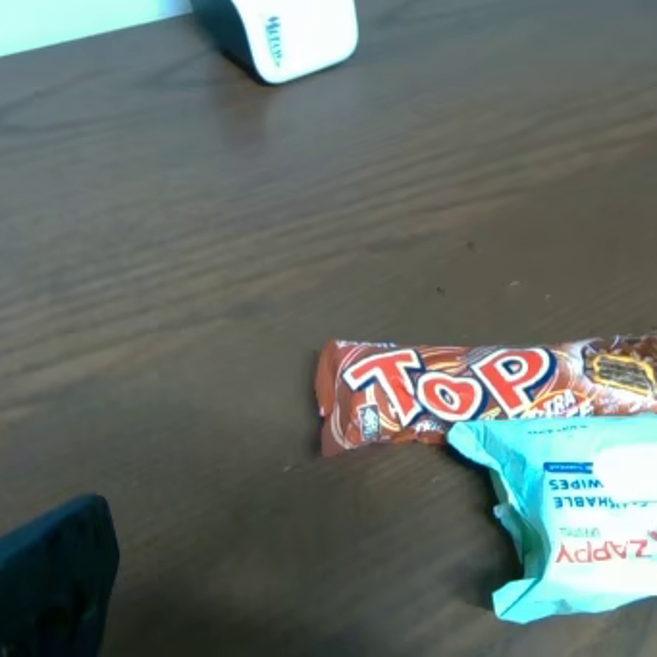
(1) what sideways move puts the gripper in line with the green wipes pack? Answer in cm. Answer in a sentence.
Solution: The TCP must translate sideways to align with the green wipes pack, by 7.1 cm right.
(2) In the gripper frame, where vertically is the white barcode scanner compared with the gripper's line of pointing? Answer in cm. Answer in a sentence.
Solution: The tool-frame vertical offset from the gripper line to the white barcode scanner comes out to 7.1 cm up.
(3) Which side would I find the white barcode scanner on relative to my fingers, left or right? Answer in a sentence.
Solution: The white barcode scanner is positioned to the gripper's left.
(4) From the fingertips, how far forward (along the gripper axis) is the green wipes pack? Answer in cm. Answer in a sentence.
Solution: Along where the gripper points, the separation between its tips and the green wipes pack is 9.2 cm.
